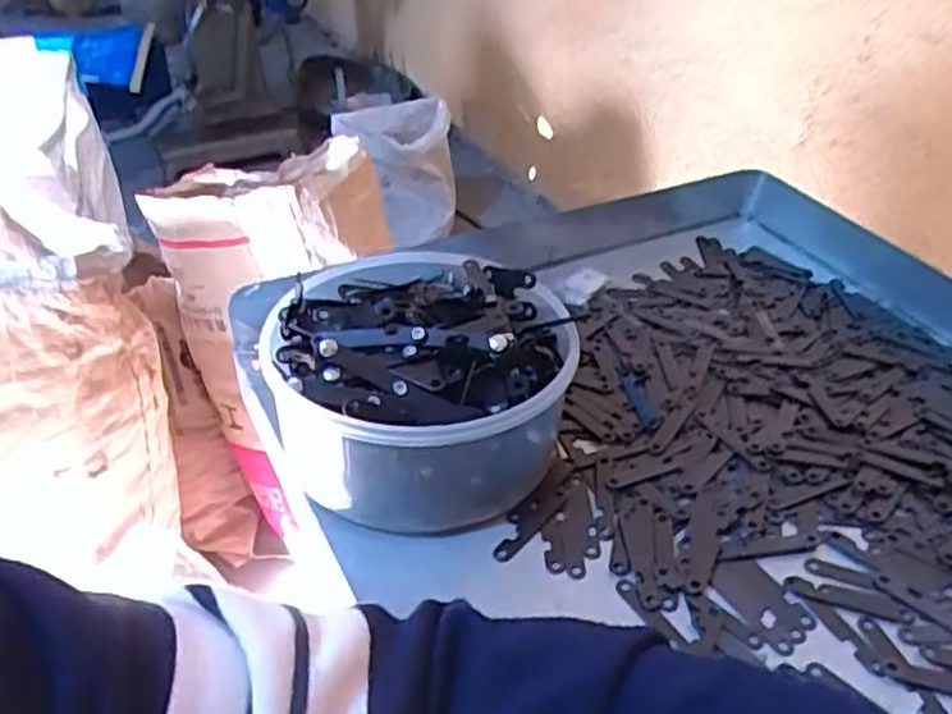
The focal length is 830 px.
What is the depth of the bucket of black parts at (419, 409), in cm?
41.0
